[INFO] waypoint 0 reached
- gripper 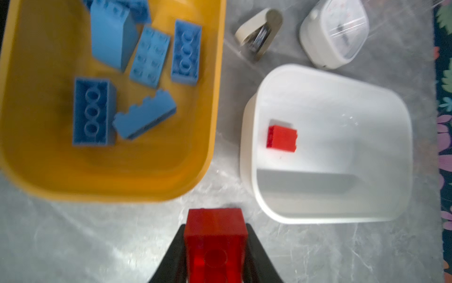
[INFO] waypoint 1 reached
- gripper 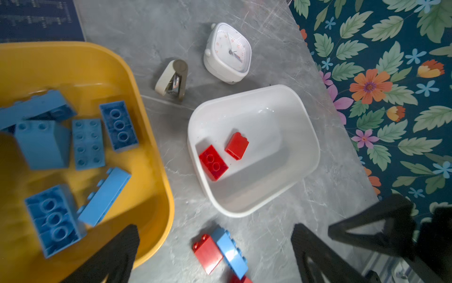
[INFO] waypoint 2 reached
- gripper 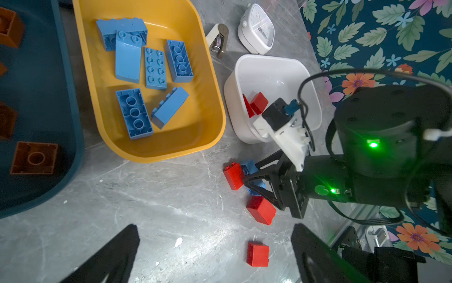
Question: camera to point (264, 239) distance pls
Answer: Close to 31.1 cm.

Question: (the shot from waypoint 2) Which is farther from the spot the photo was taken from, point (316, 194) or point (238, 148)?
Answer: Point (238, 148), I'd say.

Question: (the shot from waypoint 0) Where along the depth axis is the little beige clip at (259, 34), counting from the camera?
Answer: The little beige clip at (259, 34) sits about 22.2 cm away.

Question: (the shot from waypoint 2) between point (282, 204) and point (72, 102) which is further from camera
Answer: point (282, 204)

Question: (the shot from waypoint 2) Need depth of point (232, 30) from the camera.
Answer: Close to 39.3 cm.

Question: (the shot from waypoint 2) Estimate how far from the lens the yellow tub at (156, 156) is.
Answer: It's 18.5 cm away.

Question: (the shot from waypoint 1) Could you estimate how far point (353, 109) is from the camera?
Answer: It's about 48.3 cm away.

